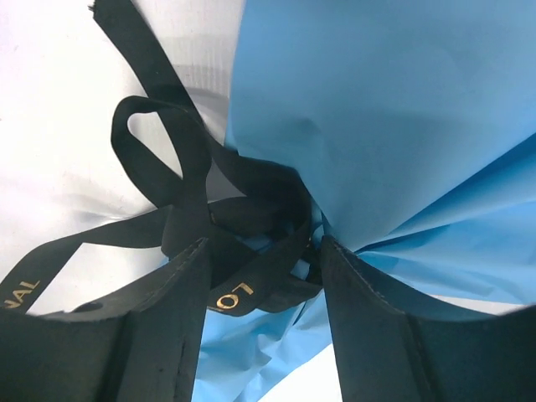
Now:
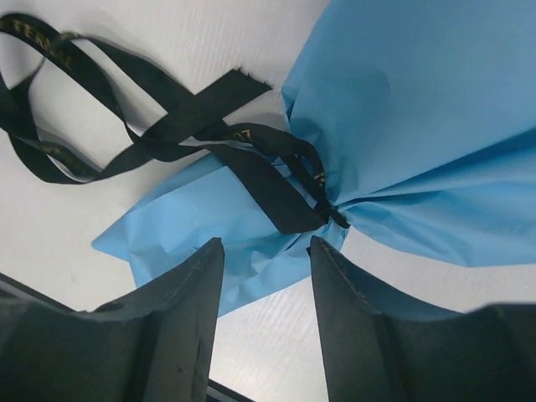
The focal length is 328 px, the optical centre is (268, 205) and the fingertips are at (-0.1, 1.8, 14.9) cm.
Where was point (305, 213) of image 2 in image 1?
[298, 285]
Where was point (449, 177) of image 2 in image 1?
[454, 207]
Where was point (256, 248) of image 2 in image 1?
[261, 328]
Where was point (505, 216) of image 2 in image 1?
out of view
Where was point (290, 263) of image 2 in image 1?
[303, 335]
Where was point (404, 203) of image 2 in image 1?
[411, 246]
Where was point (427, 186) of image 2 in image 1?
[432, 221]
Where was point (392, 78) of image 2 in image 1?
[322, 121]
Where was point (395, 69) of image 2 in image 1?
[321, 108]
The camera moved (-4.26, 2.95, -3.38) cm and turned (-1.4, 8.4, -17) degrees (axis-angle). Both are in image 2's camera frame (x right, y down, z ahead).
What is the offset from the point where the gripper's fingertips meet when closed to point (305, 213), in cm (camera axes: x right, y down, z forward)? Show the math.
In image 1: (298, 285)
Lens distortion: small
With the camera's turn undone = (298, 285) rotated by (1.4, -8.4, 17) degrees = (227, 275)
Shift in x = 227 - 305 = -78 px
Pixels from centre = 227 - 268 = -41 px
Depth = (focal length * move right - pixels from centre * move ahead) / shift = (328 * (-4.26) - (-41) * (-3.38)) / (-78) = (-1397.28 - 138.58) / (-78) = -1535.86 / (-78) = 19.7 cm
Right of the camera = (x - centre x) * depth / focal length = (305 - 268) * 19.7 / 328 = 2.2 cm
Down from the camera = (y - centre y) * depth / focal length = (213 - 205) * 19.7 / 328 = 0.5 cm
From the fingertips = (right, down, depth) - fingertips = (2.2, 0.5, 19.7) - (-0.1, 1.8, 14.9) = (2.3, -1.3, 4.8) cm
Between the fingers? no
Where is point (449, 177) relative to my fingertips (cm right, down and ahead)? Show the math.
In image 1: (454, 207)
Lens distortion: small
With the camera's turn undone = (454, 207) rotated by (1.4, -8.4, 17) degrees = (389, 243)
Shift in y = 243 - 177 = 66 px
Pixels from centre = 243 - 205 = 38 px
Depth = (focal length * move down - pixels from centre * move ahead) / shift = (328 * 2.95 - 38 * (-3.38)) / 66 = (967.6 - (-128.44)) / 66 = 1096.04 / 66 = 16.6 cm
Right of the camera = (x - centre x) * depth / focal length = (449 - 268) * 16.6 / 328 = 9.2 cm
Down from the camera = (y - centre y) * depth / focal length = (177 - 205) * 16.6 / 328 = -1.4 cm
From the fingertips = (right, down, depth) - fingertips = (9.2, -1.4, 16.6) - (-0.1, 1.8, 14.9) = (9.3, -3.2, 1.7) cm
Between the fingers? no
